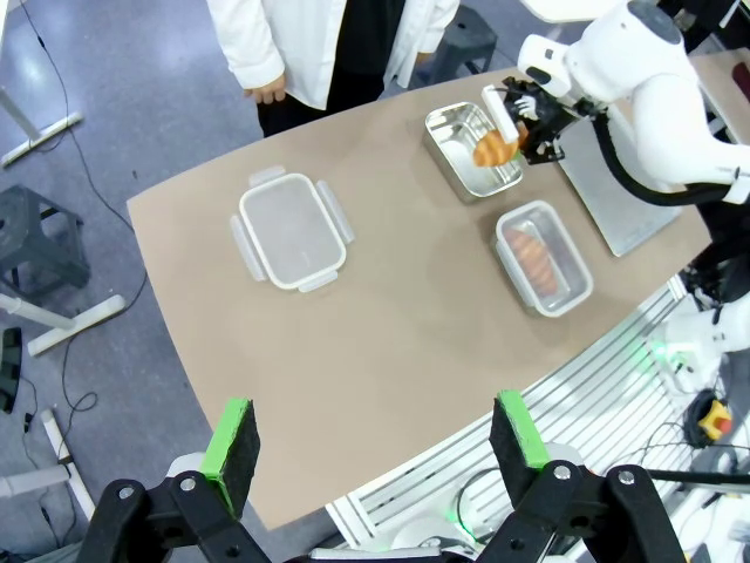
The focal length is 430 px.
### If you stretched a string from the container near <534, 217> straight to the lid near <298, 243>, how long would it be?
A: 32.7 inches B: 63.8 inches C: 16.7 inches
C

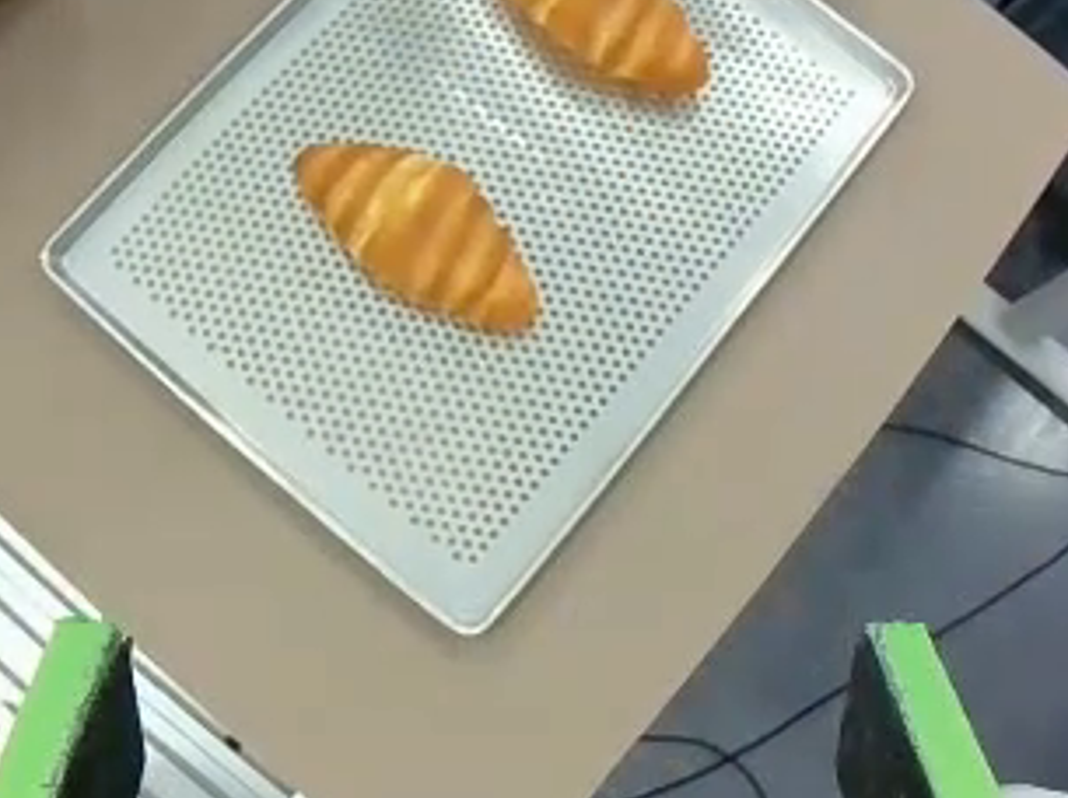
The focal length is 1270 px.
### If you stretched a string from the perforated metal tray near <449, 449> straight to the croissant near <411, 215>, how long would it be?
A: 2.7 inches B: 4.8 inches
B

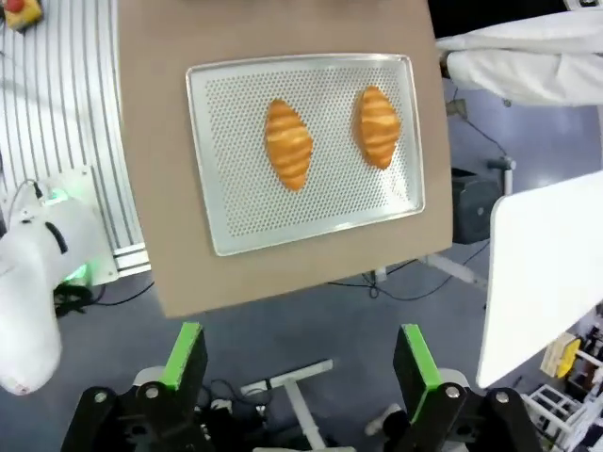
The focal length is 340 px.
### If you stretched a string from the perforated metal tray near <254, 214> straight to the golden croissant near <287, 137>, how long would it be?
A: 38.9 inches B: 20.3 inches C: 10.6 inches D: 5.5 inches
D

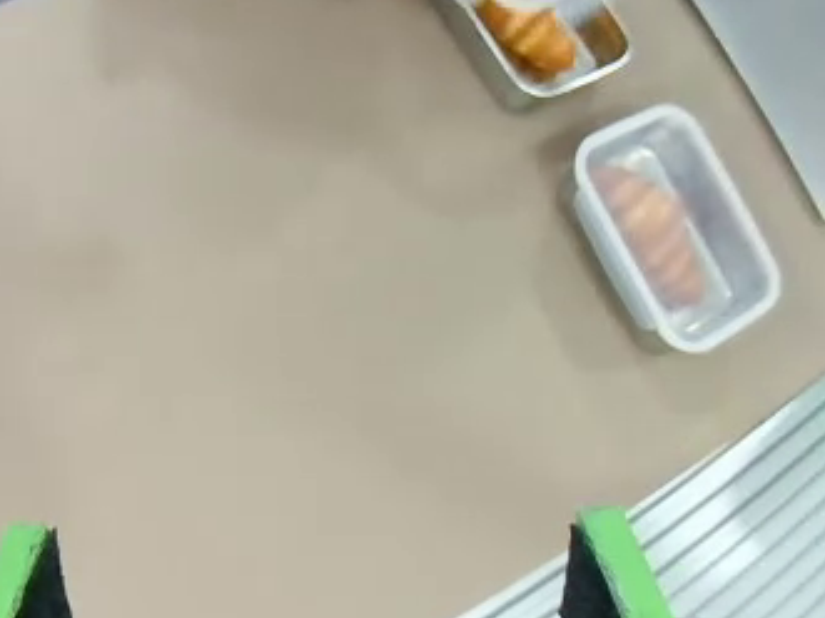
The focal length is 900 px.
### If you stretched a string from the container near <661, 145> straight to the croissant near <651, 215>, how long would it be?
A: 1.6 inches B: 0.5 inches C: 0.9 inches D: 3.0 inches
D

